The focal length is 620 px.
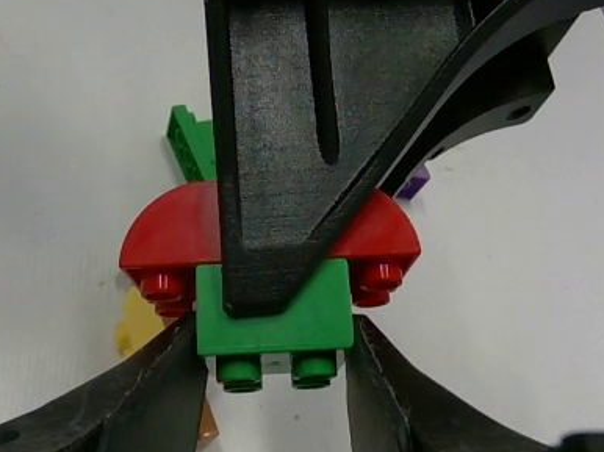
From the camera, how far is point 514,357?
0.437m

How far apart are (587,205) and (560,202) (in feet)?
0.096

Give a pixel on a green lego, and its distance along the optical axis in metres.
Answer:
[271, 326], 0.126 metres

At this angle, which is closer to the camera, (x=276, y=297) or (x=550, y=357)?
(x=276, y=297)

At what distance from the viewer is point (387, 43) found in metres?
0.137

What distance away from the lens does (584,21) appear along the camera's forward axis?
69.1 centimetres

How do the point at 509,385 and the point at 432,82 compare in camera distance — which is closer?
the point at 432,82

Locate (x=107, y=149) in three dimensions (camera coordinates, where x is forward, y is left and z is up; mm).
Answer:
(417, 132, 52)

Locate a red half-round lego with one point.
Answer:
(163, 244)

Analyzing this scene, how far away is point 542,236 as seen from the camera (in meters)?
0.506

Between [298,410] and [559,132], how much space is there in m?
0.381

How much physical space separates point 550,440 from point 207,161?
0.976 feet

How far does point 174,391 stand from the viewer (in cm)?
10.7

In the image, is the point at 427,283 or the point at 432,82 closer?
the point at 432,82

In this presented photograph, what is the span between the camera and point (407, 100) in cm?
13.4

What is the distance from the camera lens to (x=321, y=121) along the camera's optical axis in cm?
13.1

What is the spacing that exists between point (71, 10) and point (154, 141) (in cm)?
13.1

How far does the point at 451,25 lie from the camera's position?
139 mm

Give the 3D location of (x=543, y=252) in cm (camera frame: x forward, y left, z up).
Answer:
(49.7, -19.6, -2.2)
